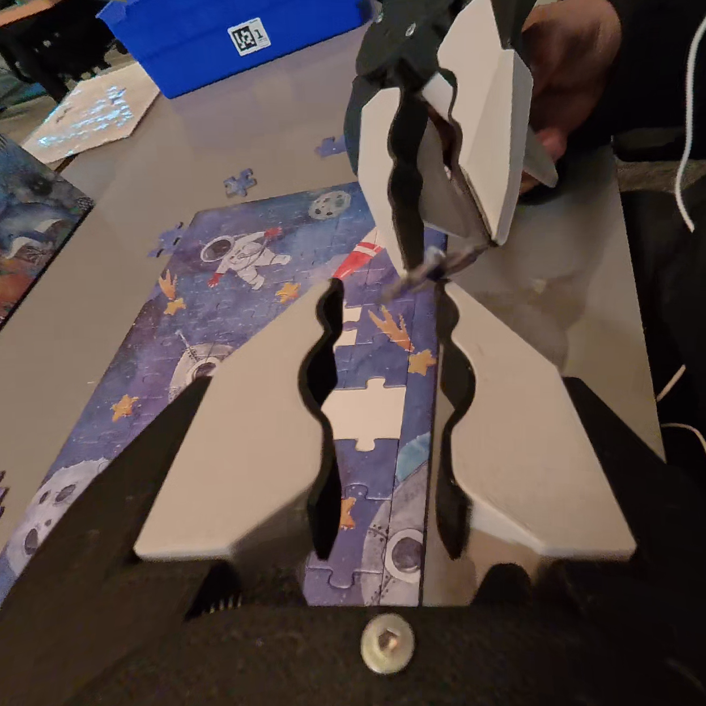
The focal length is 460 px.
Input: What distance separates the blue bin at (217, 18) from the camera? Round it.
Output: 51 centimeters.
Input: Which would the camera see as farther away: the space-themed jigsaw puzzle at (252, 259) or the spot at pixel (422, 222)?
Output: The space-themed jigsaw puzzle at (252, 259).
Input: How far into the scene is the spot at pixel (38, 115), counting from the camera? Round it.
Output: 135 centimeters.
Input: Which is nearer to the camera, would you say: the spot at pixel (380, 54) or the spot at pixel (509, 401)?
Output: The spot at pixel (509, 401).
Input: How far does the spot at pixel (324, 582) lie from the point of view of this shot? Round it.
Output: 18 centimeters.
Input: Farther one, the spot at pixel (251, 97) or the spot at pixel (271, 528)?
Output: The spot at pixel (251, 97).
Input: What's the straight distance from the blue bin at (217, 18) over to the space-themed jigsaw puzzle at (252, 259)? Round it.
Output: 37 centimeters.
